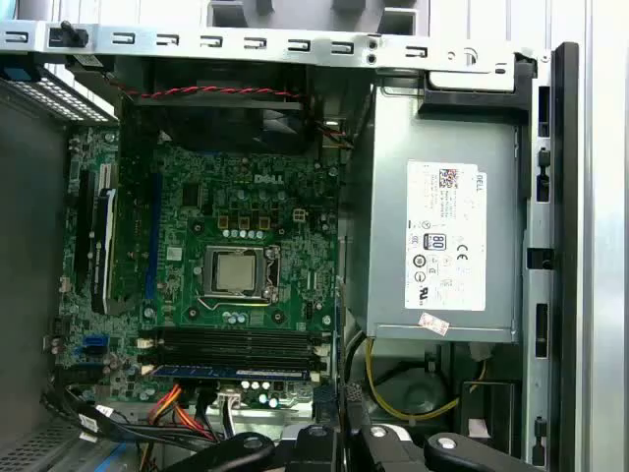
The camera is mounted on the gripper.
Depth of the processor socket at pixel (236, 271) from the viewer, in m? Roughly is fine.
0.34 meters
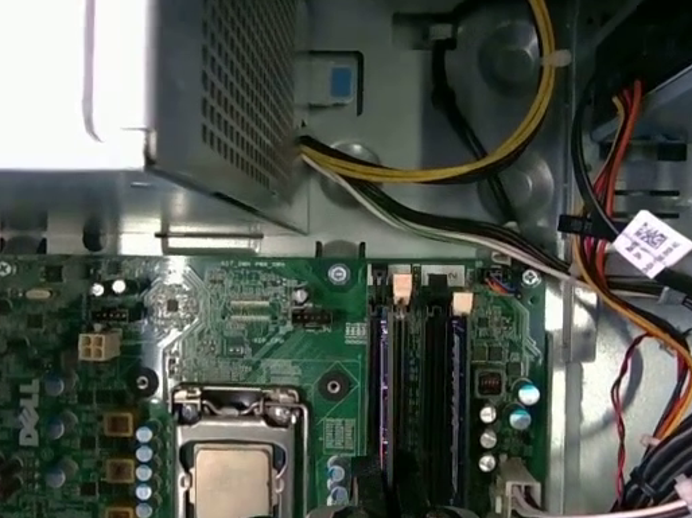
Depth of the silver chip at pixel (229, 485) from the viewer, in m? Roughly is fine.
0.20 meters
